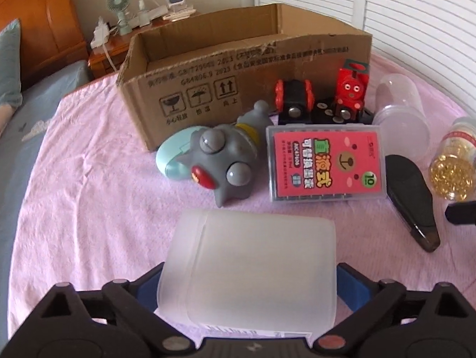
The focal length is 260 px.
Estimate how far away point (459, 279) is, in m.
0.136
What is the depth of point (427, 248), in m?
0.150
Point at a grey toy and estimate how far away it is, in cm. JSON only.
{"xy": [222, 156], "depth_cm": 17.0}
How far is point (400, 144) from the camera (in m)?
0.190
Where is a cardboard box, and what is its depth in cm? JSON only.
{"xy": [203, 69], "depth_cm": 19.1}
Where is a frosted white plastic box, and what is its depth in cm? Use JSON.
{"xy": [240, 274], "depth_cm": 11.8}
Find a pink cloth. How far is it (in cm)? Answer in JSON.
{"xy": [98, 215], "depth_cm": 19.6}
